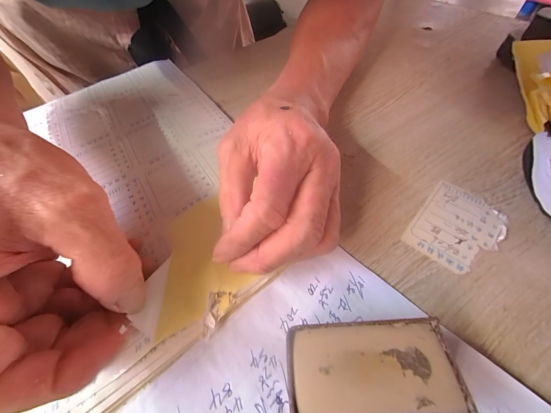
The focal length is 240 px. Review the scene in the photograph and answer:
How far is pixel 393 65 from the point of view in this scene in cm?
29.6

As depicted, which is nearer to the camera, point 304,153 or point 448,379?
point 448,379

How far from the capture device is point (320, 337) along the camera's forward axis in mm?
102

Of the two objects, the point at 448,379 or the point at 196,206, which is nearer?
the point at 448,379

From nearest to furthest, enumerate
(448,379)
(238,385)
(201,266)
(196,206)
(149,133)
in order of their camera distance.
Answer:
(448,379), (238,385), (201,266), (196,206), (149,133)

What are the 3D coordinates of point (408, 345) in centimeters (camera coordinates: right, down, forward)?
(5.4, 5.7, 9.6)

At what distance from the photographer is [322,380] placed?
3.60 inches

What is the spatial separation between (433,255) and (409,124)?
0.14 m

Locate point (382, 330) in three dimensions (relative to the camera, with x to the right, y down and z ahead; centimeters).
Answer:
(4.6, 5.3, 10.1)

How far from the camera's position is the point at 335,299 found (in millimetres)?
143

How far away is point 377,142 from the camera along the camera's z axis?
218 mm

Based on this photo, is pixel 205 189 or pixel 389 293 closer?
pixel 389 293

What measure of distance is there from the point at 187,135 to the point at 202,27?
0.27 m

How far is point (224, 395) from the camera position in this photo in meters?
0.12

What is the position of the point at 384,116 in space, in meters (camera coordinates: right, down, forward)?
(0.111, -0.092, 0.240)

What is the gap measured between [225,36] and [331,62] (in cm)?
32.6

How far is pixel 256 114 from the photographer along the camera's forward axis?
0.495ft

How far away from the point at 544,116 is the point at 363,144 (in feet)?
0.47

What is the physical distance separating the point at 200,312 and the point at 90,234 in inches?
2.82

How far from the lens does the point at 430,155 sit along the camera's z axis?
207 millimetres

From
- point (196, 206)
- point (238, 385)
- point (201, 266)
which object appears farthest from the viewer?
point (196, 206)

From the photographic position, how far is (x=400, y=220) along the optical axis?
6.77 inches

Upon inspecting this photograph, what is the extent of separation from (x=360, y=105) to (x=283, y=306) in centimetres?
21.9
